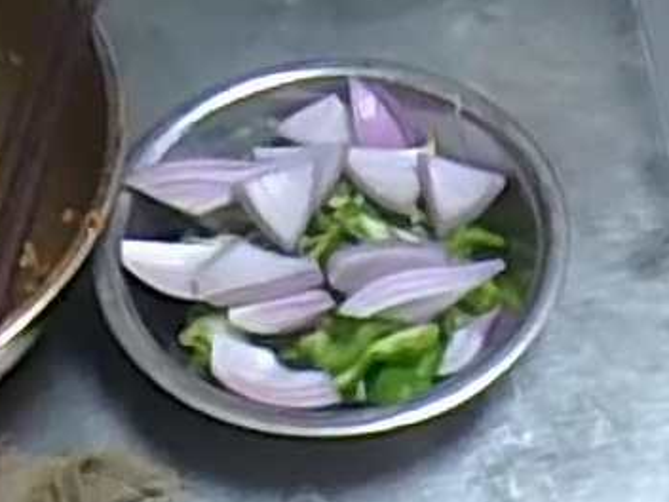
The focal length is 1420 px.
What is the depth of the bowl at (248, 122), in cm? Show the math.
Edge pixels: (94, 251), (566, 249)
True span: about 18.0 cm
Span in pixels = sqrt((566 - 94)^2 + (251 - 249)^2) = 472 px
Distance from the camera = focal length * true span / span in pixels = 1420 * 18.0 / 472 = 54.2 cm
